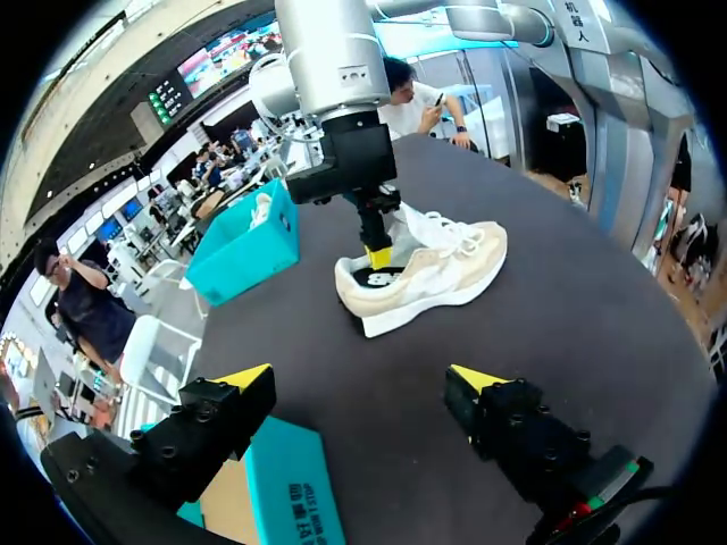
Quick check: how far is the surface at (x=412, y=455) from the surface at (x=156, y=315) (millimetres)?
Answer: That's roughly 4462 mm.
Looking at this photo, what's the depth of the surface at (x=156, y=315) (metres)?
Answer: Maybe 2.929 m.
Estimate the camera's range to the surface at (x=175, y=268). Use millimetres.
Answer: 1623 mm from the camera.
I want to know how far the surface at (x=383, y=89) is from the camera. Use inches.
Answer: Approximately 7.0 in.
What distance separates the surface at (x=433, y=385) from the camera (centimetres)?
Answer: I'd say 28.1 cm.
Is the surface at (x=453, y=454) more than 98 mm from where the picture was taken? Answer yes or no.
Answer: Yes
